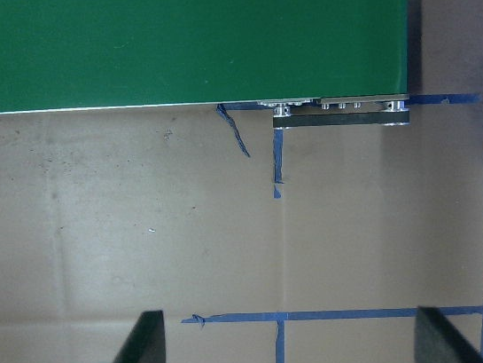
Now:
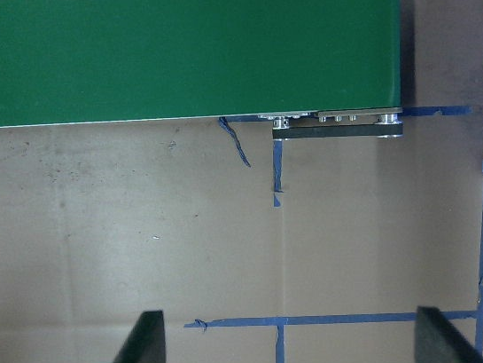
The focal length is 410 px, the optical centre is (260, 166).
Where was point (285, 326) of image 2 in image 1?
[286, 321]
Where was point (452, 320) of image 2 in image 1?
[456, 317]
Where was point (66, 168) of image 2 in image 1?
[59, 158]
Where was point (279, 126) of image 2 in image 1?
[280, 114]
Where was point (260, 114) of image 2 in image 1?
[260, 101]
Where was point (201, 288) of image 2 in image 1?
[199, 283]
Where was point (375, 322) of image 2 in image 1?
[378, 318]
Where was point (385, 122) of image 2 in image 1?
[390, 109]
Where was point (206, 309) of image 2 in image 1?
[203, 304]
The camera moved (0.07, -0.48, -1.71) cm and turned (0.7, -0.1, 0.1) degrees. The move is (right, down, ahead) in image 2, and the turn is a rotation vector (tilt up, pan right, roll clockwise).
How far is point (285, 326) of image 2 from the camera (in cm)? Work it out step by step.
Match in image 1: (286, 321)
Lens distortion: small
With the camera's turn undone = (286, 321) rotated by (-0.7, 0.1, -0.1) degrees = (287, 327)
Disparity in x = 287 - 285 = 2 px, too small to triangulate
Depth by eye ≈ 48.1 cm
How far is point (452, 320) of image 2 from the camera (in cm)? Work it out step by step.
Match in image 1: (456, 317)
Lens distortion: small
With the camera's turn undone = (456, 317) rotated by (-0.7, 0.1, -0.1) degrees = (458, 322)
Disparity in x = 458 - 452 = 6 px, too small to triangulate
Depth by eye ≈ 48.0 cm
